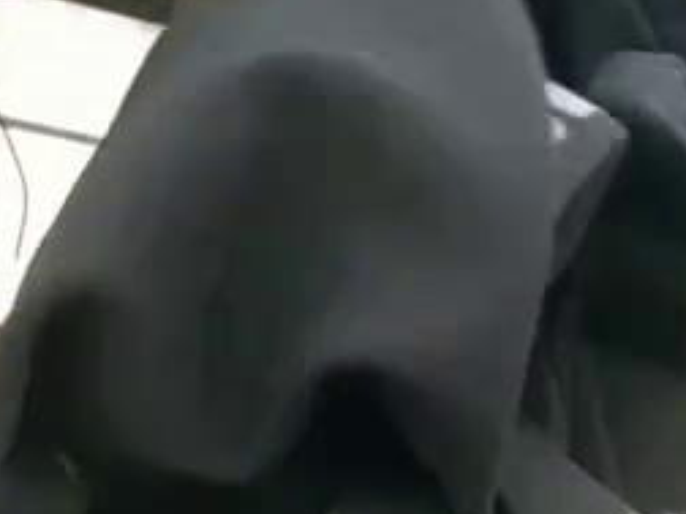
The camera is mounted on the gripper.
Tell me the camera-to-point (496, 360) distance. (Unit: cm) 8.3 centimetres
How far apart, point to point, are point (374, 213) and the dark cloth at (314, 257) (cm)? 0.8 centimetres
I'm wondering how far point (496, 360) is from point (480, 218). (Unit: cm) 1.4 centimetres
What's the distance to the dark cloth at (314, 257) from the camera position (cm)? 9.0 centimetres
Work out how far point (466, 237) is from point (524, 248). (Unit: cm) 0.6 centimetres
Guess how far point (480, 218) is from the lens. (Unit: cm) 8.6 centimetres
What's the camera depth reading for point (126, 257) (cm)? 9.2 centimetres
